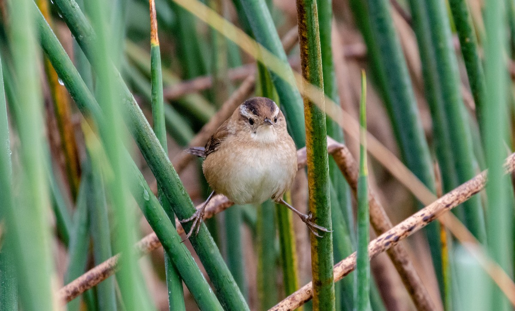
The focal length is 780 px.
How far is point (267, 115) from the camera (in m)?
0.463
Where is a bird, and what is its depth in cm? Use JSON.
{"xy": [250, 159], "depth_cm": 45.8}
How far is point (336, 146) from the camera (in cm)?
43.3
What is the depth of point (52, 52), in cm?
30.7
